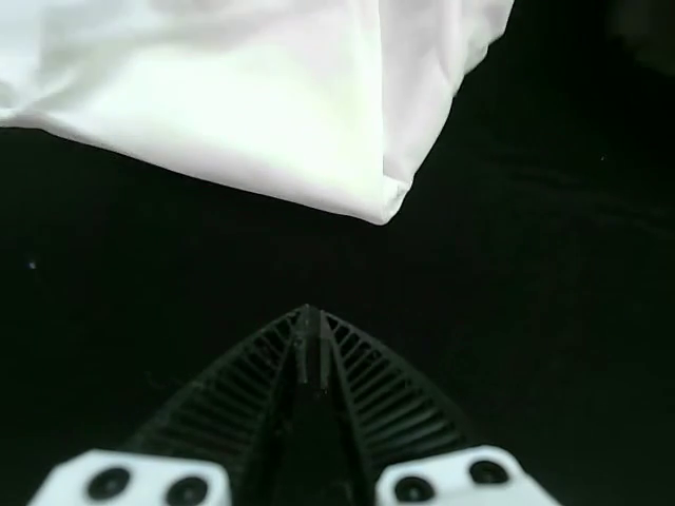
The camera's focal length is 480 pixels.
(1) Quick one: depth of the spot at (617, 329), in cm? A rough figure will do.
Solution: About 22 cm from the camera.
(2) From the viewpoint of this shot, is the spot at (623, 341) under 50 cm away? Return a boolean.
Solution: True
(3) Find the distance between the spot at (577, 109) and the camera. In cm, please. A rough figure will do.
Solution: I'd say 21 cm.
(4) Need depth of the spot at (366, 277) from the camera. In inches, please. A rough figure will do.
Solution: Close to 9 in.
